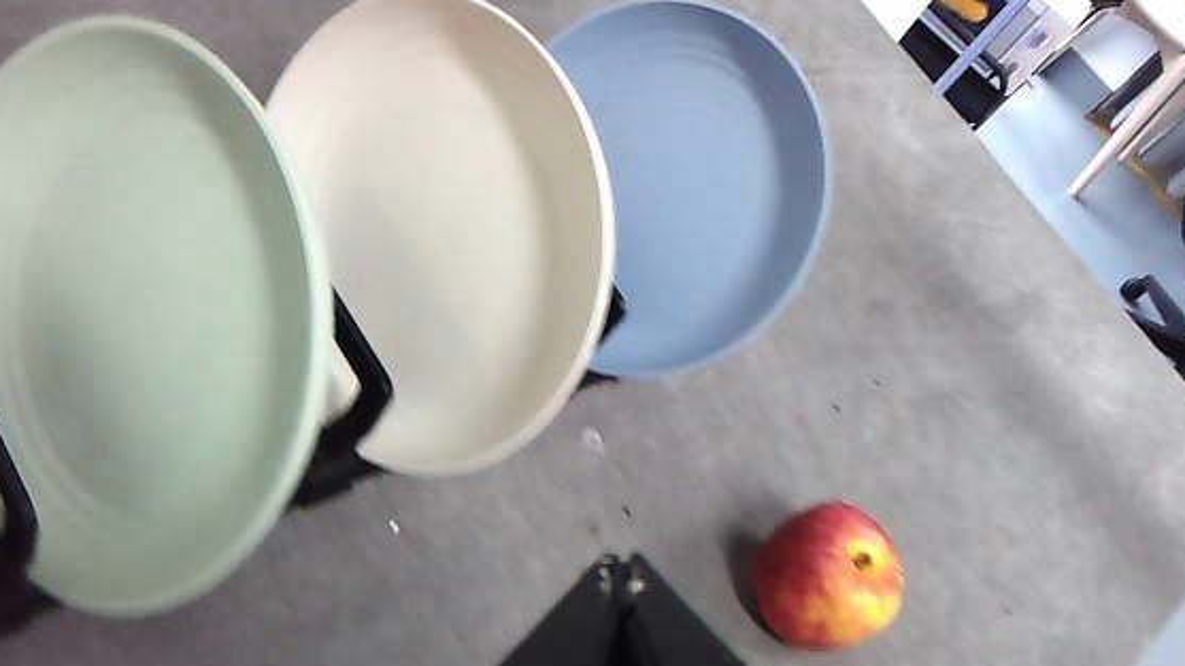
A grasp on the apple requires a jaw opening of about 3 inches.
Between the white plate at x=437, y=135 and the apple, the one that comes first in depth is the white plate.
